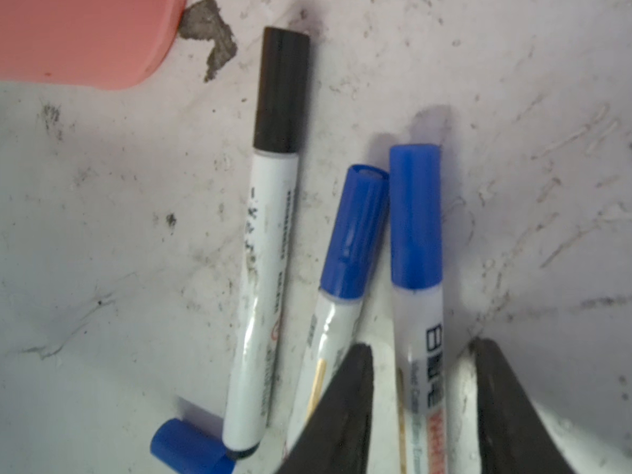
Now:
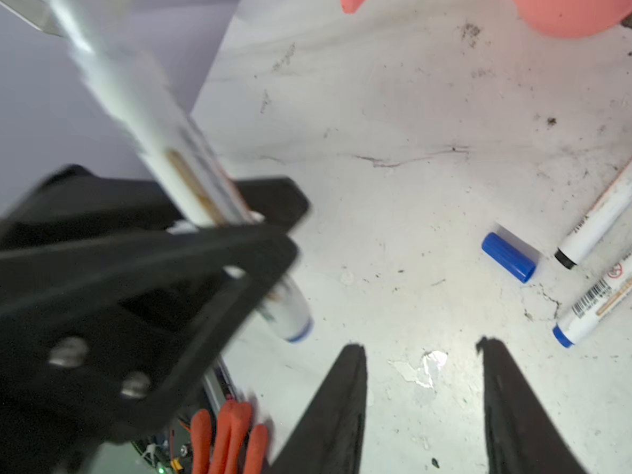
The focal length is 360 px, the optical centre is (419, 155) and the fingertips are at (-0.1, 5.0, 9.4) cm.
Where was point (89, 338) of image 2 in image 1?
out of view
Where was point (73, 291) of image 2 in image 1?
out of view
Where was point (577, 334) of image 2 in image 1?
out of view
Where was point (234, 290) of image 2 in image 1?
out of view
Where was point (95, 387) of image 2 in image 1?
out of view
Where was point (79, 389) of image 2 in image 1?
out of view
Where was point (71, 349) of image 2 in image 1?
out of view
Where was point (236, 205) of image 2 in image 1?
out of view
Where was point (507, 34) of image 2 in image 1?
[84, 105]
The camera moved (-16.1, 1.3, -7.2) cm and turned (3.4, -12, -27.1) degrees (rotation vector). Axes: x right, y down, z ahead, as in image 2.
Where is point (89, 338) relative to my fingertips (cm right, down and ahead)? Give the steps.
In image 1: out of view, so can't triangulate
Depth by eye ≈ 10.2 cm
Right of the camera ≈ -9.4 cm
Down from the camera ≈ 4.9 cm
Offset = (right, down, depth) - fingertips = (-9.4, 4.9, 10.2) - (-0.1, 5.0, 9.4) = (-9.3, -0.1, 0.8) cm
Between the fingers? no
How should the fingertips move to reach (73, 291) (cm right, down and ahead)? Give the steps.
In image 1: out of view, so can't triangulate
Depth by eye ≈ 8.9 cm
Right of the camera = (x - centre x) × depth / focal length = (73 - 419) × 8.9 / 360 = -8.6 cm
Down from the camera = (y - centre y) × depth / focal length = (291 - 155) × 8.9 / 360 = 3.4 cm
Offset = (right, down, depth) - fingertips = (-8.6, 3.4, 8.9) - (-0.1, 5.0, 9.4) = (-8.5, -1.6, -0.5) cm
Between the fingers? no
